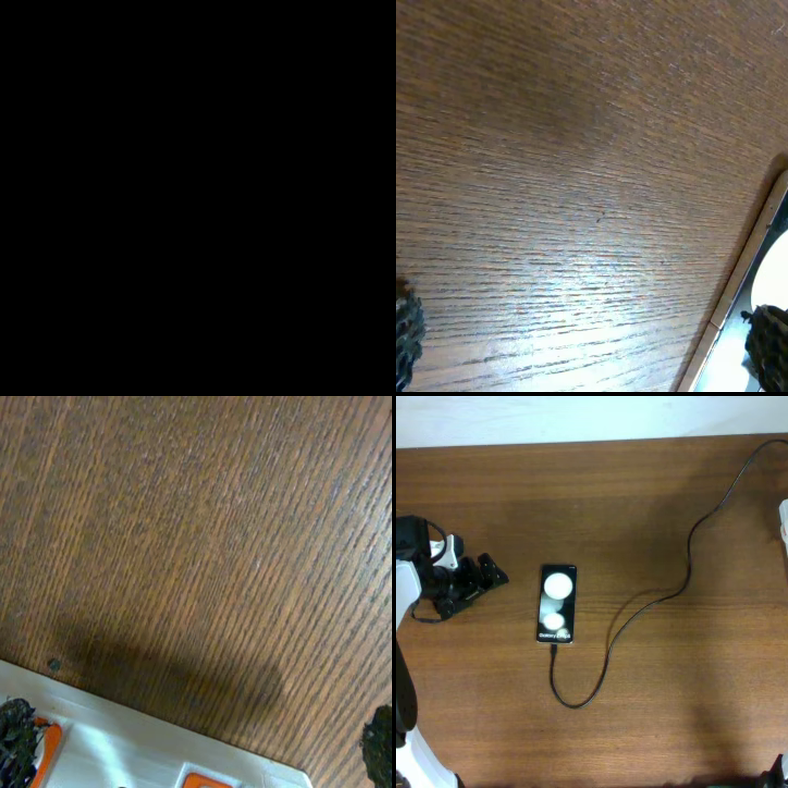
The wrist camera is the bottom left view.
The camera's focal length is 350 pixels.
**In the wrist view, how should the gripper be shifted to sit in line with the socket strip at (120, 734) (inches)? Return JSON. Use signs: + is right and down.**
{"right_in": -1.0, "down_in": 0.4}

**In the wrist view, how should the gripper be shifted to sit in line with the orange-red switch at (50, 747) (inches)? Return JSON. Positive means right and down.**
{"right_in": -1.7, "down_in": 0.4}

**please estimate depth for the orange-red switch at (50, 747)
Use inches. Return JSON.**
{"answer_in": 3.9}

